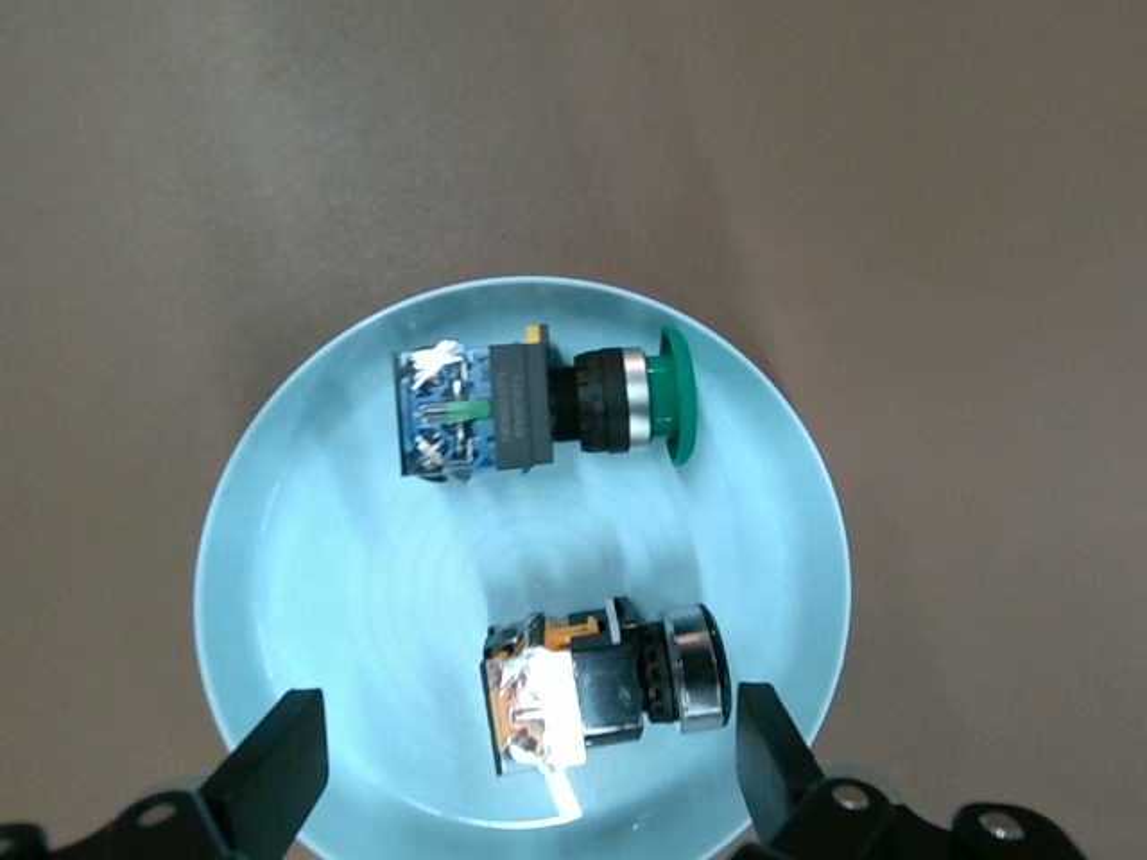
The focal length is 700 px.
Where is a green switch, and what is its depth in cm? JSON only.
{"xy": [538, 407], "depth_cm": 17.8}
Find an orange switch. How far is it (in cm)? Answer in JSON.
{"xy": [599, 692], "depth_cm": 18.5}
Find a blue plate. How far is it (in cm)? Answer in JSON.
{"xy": [269, 592], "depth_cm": 20.1}
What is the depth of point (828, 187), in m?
0.211
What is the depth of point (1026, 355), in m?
0.220
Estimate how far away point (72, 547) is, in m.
0.198
